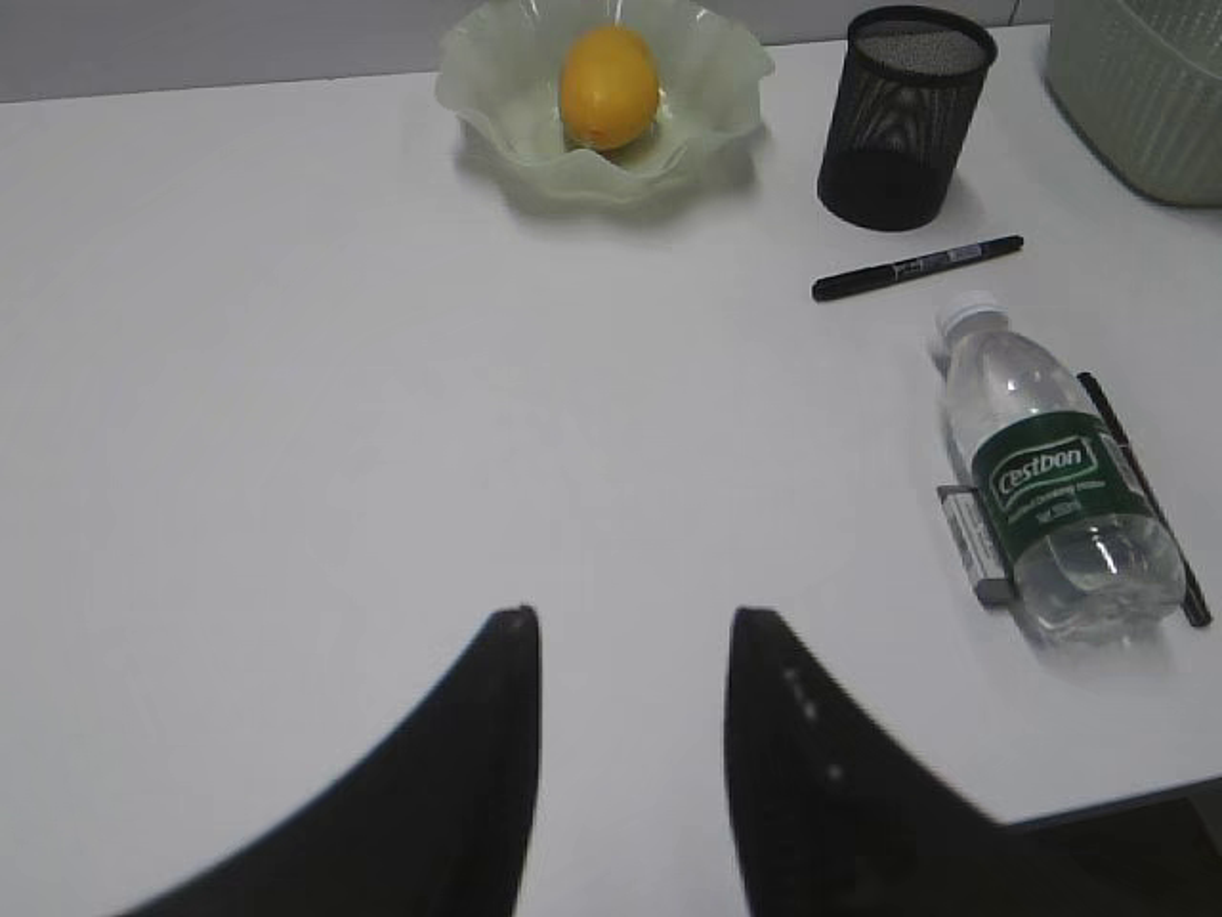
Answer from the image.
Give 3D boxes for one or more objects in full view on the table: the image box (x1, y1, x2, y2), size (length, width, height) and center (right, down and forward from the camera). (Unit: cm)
- clear plastic water bottle: [938, 292, 1184, 642], [16.7, 5.1, 5.6], [17.8, -0.2, 41.6] cm

